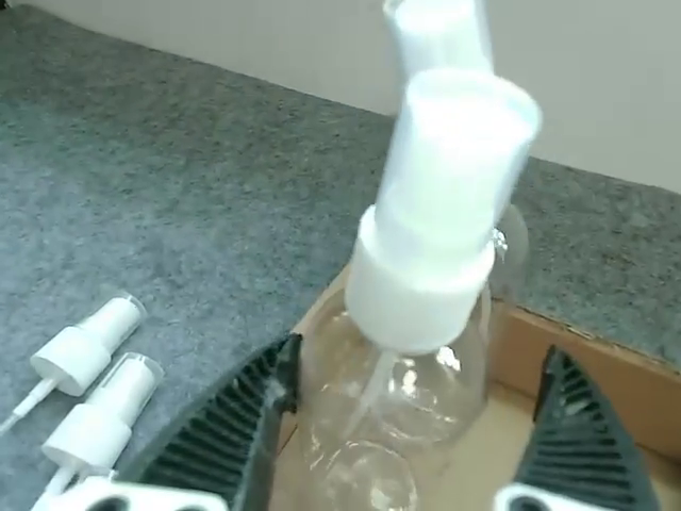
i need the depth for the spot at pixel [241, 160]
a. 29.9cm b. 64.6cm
a
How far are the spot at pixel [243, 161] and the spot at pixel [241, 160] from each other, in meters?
0.002m
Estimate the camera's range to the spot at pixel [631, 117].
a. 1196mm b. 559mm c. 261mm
c
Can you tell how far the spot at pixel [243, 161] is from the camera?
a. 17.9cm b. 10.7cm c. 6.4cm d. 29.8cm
d
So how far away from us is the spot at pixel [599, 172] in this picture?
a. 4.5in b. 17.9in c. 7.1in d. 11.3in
d
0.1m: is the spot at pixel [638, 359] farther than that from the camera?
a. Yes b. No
a
